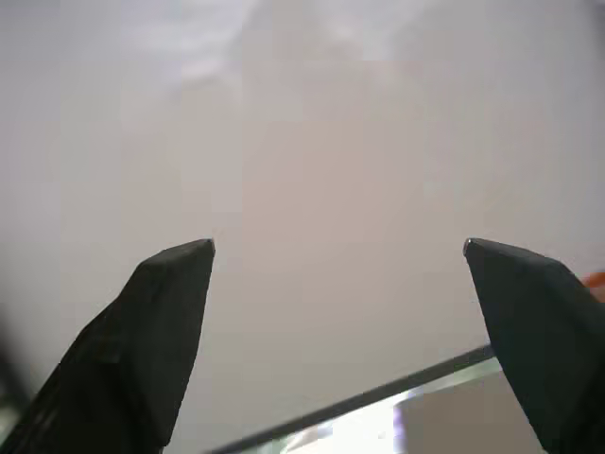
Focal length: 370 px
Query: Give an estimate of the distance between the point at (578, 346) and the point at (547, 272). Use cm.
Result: 1.6 cm
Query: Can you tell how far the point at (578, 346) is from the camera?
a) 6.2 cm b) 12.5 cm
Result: a
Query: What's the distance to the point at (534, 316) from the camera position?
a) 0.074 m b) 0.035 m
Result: a
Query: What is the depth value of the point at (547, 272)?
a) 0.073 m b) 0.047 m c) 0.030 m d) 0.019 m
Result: a
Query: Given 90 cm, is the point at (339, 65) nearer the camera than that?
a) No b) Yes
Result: b
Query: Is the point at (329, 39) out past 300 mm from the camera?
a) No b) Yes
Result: b
